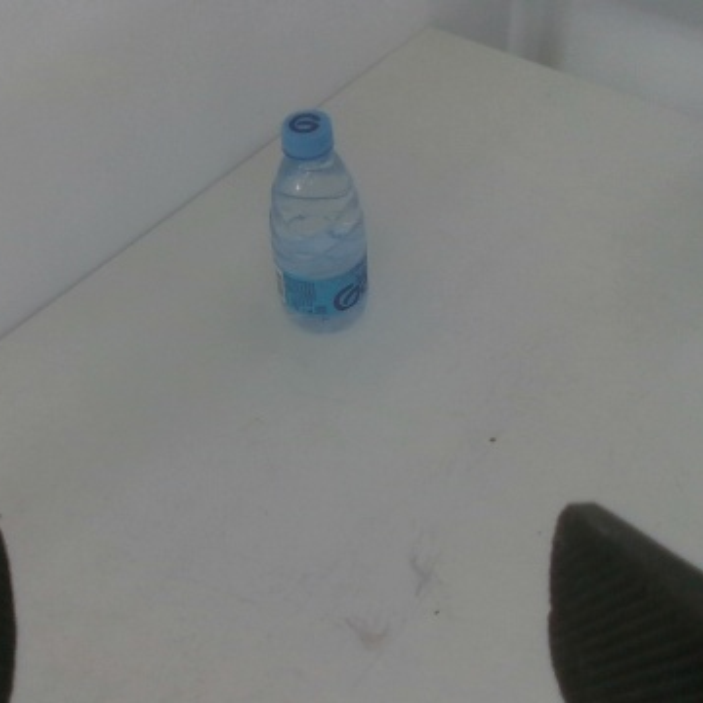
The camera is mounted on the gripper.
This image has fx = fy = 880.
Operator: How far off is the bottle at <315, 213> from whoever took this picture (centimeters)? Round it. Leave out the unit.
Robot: 56
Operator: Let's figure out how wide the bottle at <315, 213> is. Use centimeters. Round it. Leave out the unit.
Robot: 6
